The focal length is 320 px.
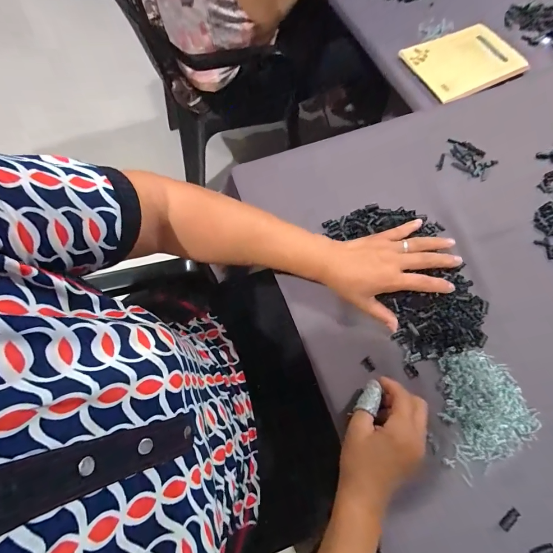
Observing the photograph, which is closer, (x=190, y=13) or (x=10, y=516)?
(x=10, y=516)

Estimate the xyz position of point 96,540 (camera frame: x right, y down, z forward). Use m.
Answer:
(-0.104, 0.153, 0.186)

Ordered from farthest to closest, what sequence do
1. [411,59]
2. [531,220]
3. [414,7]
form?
[414,7], [411,59], [531,220]

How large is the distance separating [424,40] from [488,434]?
719mm

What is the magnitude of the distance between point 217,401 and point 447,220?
1.430 ft

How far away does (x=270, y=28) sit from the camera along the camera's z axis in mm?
650

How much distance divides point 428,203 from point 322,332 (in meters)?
0.287

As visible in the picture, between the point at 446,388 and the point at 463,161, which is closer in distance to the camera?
the point at 446,388

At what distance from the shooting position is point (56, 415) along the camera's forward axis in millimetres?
189

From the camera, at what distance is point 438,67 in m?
0.616

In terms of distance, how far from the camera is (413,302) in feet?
1.351

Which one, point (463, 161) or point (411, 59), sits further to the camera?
point (411, 59)

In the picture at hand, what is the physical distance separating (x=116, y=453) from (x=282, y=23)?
76.8cm

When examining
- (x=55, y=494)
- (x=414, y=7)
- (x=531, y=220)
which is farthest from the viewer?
(x=414, y=7)

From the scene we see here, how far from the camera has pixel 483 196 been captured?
1.669 ft

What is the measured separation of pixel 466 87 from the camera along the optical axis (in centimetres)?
60.0

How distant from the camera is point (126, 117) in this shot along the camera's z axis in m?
1.899

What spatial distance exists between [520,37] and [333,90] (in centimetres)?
39.7

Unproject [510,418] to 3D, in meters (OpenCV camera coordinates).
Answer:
(0.276, 0.168, 0.381)

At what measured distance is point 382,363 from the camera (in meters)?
0.411

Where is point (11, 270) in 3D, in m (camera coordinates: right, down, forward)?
(-0.156, -0.003, 0.190)

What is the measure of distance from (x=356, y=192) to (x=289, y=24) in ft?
1.314

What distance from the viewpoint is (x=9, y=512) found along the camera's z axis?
15.3cm
